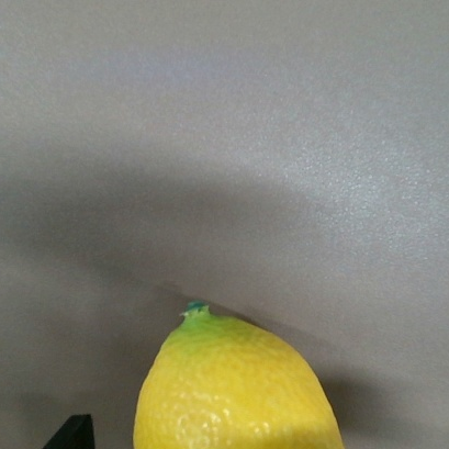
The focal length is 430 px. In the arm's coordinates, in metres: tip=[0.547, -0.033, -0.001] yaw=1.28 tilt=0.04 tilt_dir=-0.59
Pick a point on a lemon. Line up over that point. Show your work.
Lemon: at (236, 434)
Where the gripper would land: (219, 419)
Offset right in the picture ≈ 0.009 m
Offset up in the picture ≈ 0.023 m (measured parallel to the ground, though from here the point appears below the landing spot)
Picture right, in the arm's axes = (cos(yaw), sin(yaw)) = (cos(1.28), sin(1.28)) = (0.287, 0.958)
Picture up, in the arm's axes = (-sin(yaw), cos(yaw)) = (-0.958, 0.287)
Move = offset right × picture right + offset up × picture up = 0.009 × (0.287, 0.958) + 0.023 × (-0.958, 0.287) = (-0.019, 0.015) m
Target = tip + move = (0.547, -0.033) + (-0.019, 0.015) = (0.528, -0.018) m
Length of the move = √((-0.019)² + 0.015²) = 0.024 m
Already lined up (within 0.02 m)? 0.024 ≥ 0.02, so no
